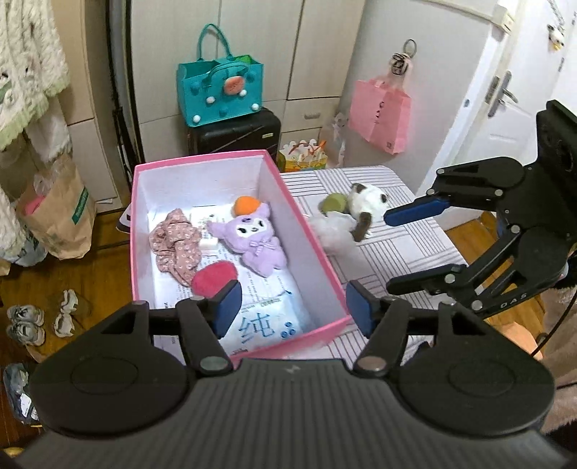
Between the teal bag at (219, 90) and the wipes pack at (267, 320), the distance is 76.0 cm.
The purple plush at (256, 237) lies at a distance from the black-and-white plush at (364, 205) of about 19.1 cm.
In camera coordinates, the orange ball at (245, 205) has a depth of 41.3 cm.
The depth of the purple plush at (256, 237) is 37.1 cm.
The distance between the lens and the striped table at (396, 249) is 45.6 cm.
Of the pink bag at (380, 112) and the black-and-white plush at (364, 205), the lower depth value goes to the black-and-white plush.
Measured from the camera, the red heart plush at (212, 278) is 31.7 cm away.
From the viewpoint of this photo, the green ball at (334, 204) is 46.1 cm away.
